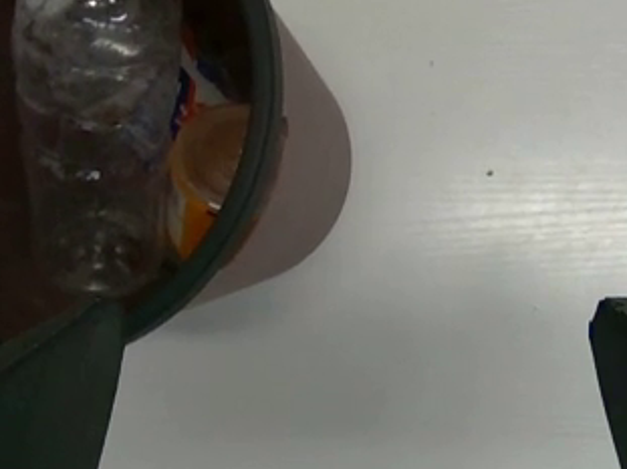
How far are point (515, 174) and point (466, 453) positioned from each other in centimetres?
17.5

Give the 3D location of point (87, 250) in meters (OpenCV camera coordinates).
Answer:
(-0.093, 0.006, 0.335)

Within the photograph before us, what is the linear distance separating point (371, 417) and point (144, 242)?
0.224 metres

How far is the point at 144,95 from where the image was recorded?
311 mm

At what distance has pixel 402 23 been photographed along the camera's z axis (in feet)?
1.644

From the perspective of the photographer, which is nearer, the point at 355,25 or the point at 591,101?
the point at 591,101

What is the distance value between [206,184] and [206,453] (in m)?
0.245

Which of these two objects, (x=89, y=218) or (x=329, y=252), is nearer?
(x=89, y=218)

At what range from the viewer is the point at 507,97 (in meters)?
0.486

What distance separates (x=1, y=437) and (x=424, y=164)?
1.355 ft

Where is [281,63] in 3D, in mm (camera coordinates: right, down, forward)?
(-11, -58, 266)

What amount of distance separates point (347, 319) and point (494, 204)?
0.117 metres

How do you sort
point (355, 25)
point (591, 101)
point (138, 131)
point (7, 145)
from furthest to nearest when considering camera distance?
point (355, 25), point (591, 101), point (7, 145), point (138, 131)

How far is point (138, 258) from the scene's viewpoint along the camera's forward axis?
0.336 m

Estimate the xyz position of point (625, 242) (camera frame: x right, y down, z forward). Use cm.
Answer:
(18.9, 0.5, 46.9)

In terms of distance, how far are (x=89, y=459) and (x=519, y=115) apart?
1.313 ft

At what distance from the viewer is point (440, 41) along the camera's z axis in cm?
49.6

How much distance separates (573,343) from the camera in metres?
0.474

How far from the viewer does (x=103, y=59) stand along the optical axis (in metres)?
0.296

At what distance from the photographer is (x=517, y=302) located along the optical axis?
482 millimetres

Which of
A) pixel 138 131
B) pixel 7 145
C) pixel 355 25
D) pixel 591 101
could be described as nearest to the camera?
pixel 138 131

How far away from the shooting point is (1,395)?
0.343ft

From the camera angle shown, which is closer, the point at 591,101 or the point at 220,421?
the point at 591,101
